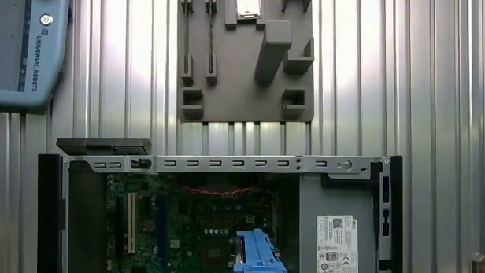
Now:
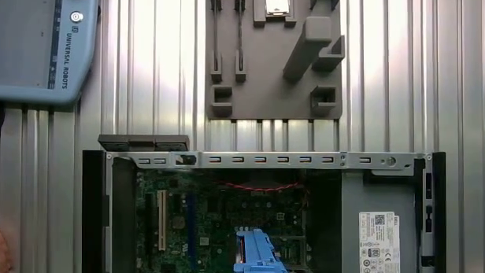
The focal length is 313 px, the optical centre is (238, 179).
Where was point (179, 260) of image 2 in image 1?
[150, 263]
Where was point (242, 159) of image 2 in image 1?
[196, 163]
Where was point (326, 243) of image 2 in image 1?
[289, 246]
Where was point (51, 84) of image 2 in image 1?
[21, 87]
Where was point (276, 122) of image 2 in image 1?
[248, 124]
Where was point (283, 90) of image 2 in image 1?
[255, 93]
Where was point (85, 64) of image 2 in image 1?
[55, 67]
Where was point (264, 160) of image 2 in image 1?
[219, 163]
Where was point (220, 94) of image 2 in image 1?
[189, 97]
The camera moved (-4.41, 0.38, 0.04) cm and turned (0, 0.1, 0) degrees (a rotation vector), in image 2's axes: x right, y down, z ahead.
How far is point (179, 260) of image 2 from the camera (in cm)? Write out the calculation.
Same point in image 1: (150, 263)
Lens distortion: small
Without the rotation = (150, 263) rotated by (0, -0.1, 0) degrees = (149, 263)
Disparity in x = 149 − 179 = -30 px
Pixels from centre = 149 − 238 = -89 px
Depth = (focal length × move right − pixels from centre × move ahead) / disparity = (313 × (-4.41) − (-89) × 0.04) / (-30) = (-1380.33 − (-3.56)) / (-30) = -1376.77 / (-30) = 45.9 cm
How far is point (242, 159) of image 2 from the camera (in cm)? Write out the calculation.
Same point in image 1: (196, 163)
Lens distortion: small
Without the rotation = (196, 163) rotated by (0, -0.1, 0) degrees = (195, 163)
Disparity in x = 195 − 242 = -47 px
Pixels from centre = 195 − 238 = -43 px
Depth = (focal length × move right − pixels from centre × move ahead) / disparity = (313 × (-4.41) − (-43) × 0.04) / (-47) = (-1380.33 − (-1.72)) / (-47) = -1378.61 / (-47) = 29.3 cm
